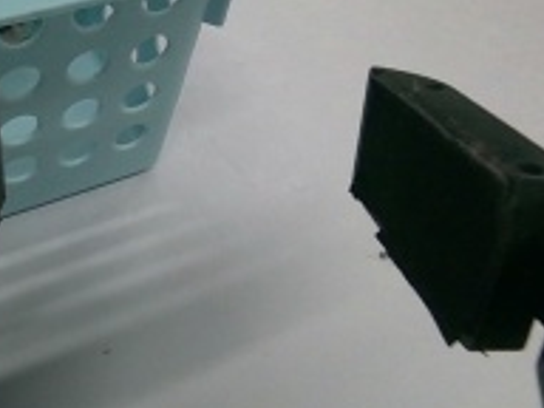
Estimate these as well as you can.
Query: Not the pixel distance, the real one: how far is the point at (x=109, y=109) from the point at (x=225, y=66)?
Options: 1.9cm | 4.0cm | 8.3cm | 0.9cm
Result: 8.3cm
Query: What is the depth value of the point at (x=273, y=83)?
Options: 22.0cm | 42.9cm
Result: 22.0cm
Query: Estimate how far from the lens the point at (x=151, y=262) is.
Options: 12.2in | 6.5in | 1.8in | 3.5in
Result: 6.5in
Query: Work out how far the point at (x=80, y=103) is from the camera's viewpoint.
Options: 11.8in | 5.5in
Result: 5.5in
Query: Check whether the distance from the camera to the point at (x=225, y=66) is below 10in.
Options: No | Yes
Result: Yes
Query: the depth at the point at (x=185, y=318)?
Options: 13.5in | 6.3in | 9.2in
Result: 6.3in
